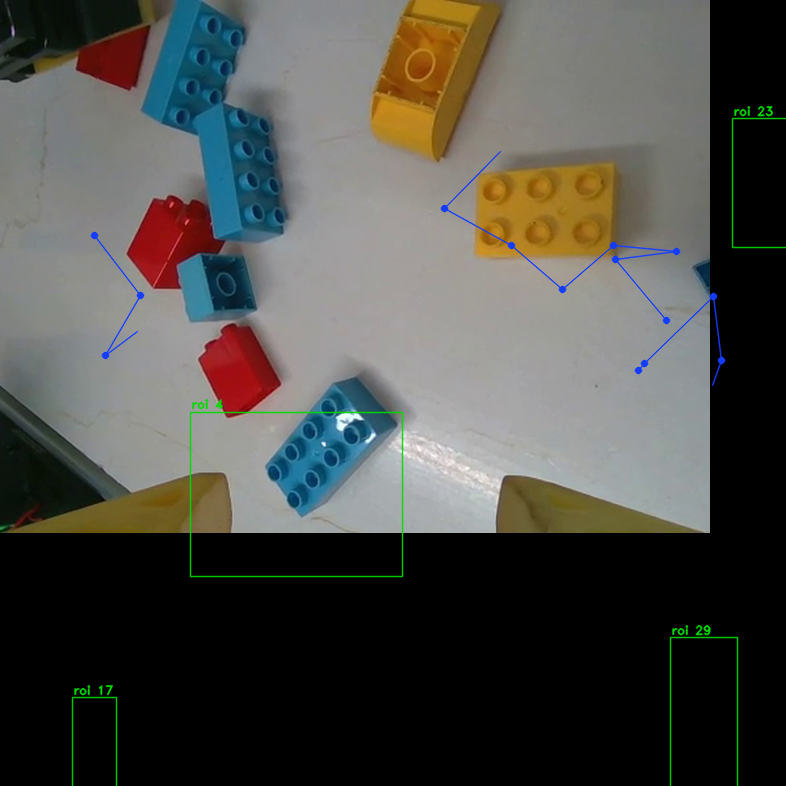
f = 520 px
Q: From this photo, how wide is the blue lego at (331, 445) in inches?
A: About 1.3 inches
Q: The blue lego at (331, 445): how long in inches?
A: About 2.6 inches
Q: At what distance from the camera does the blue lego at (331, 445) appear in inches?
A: About 9.3 inches
